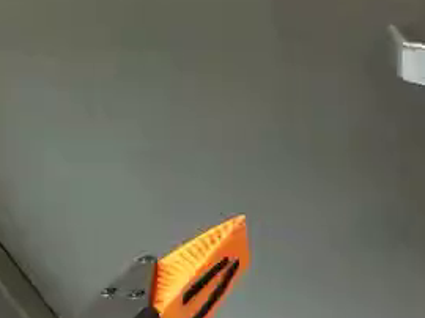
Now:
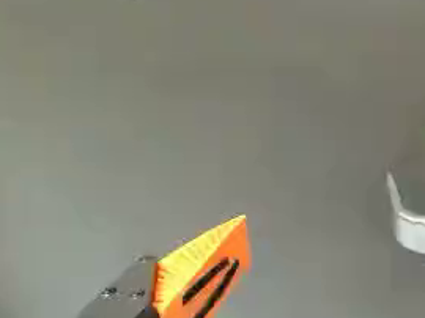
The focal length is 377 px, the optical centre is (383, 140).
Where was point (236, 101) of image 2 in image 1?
out of view
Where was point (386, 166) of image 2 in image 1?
[389, 20]
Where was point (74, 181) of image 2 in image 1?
[75, 64]
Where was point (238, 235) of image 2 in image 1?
moved
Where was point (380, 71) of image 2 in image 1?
out of view
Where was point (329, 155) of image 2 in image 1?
[332, 13]
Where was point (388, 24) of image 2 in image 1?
out of view
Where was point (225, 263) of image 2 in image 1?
on the gripper
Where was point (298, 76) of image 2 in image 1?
out of view
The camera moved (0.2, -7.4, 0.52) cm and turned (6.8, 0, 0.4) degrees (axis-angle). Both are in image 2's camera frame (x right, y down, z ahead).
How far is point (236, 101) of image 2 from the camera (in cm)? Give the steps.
Same point in image 1: out of view, so can't triangulate
Estimated depth ≈ 29.6 cm
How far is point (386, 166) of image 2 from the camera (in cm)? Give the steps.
Same point in image 1: (389, 20)
Lens distortion: small
Corrected for the turn = (389, 20) rotated by (-6.8, 0, -0.4) degrees = (388, 68)
Parallax in y = 68 - 166 = -98 px
Pixels from centre = 68 - 140 = -72 px
Depth = (focal length * move down - pixels from centre * move ahead) / parallax = (377 * (-7.4) - (-72) * 0.52) / (-98) = (-2789.8 - (-37.44)) / (-98) = -2752.36 / (-98) = 28.1 cm
